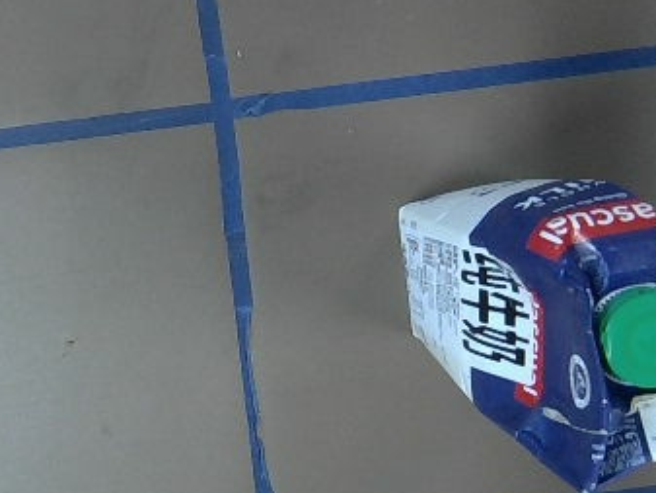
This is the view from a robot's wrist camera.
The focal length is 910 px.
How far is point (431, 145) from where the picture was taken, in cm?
about 46.9 cm
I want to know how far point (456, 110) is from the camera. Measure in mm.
about 467 mm
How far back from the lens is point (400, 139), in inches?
about 18.4 in
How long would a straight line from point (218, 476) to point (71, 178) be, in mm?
about 179 mm
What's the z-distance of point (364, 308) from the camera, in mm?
about 481 mm
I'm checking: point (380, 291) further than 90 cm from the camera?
no
